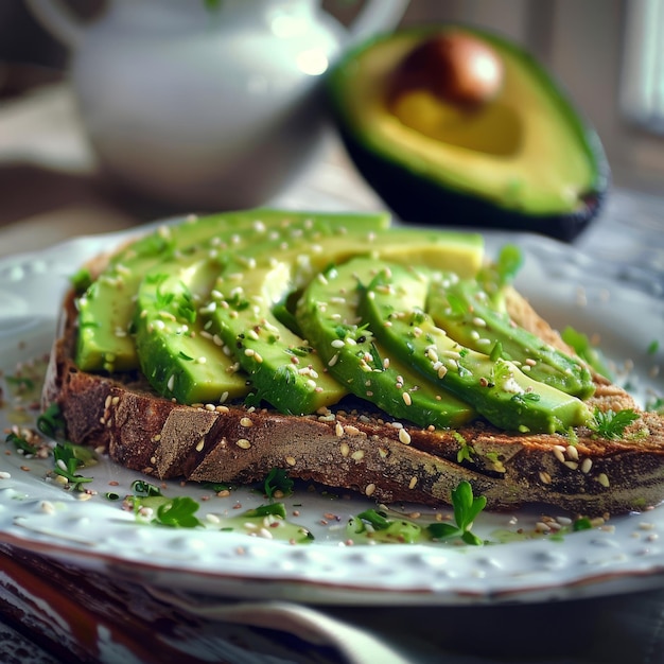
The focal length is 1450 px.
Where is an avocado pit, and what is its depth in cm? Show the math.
Pixel: (452, 70)
Endpoints: (397, 69), (503, 71)
Apparent size = sqrt((503 - 397)^2 + (71 - 69)^2) = 106 px
Real size: about 3.5 cm
Distance from the camera = focal length * real size / apparent size = 1450 * 3.5 / 106 = 47.9 cm
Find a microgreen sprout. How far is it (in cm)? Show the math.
Pixel: (461, 516)
Endpoints: (449, 538), (472, 488)
Apparent size = sqrt((472 - 449)^2 + (538 - 488)^2) = 55 px
Real size: about 1.2 cm
Distance from the camera = focal length * real size / apparent size = 1450 * 1.2 / 55 = 31.6 cm
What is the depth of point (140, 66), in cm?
47.9
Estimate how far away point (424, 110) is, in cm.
48.7
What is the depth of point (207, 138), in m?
0.484
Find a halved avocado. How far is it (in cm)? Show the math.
Pixel: (467, 139)
Endpoints: (329, 75), (603, 196)
Apparent size = sqrt((603 - 329)^2 + (196 - 75)^2) = 300 px
Real size: about 9.7 cm
Distance from the camera = focal length * real size / apparent size = 1450 * 9.7 / 300 = 46.9 cm
